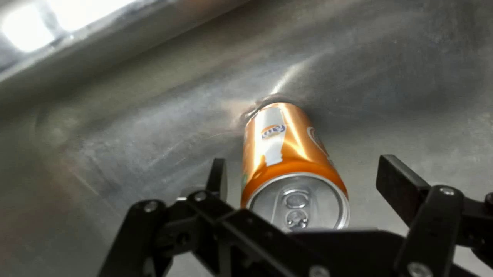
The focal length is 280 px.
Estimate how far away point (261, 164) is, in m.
0.16
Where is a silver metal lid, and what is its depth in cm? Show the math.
Position in the image: (298, 201)
Opposite edges: (247, 204), (346, 199)
Span in pixels = √((346 − 247)² + (204 − 199)²) = 99 px
Physical span ≈ 5.2 cm
Distance = focal length × physical span / span in pixels = 280 × 5.2 / 99 = 14.7 cm
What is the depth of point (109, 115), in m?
0.23
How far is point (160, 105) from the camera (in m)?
0.23
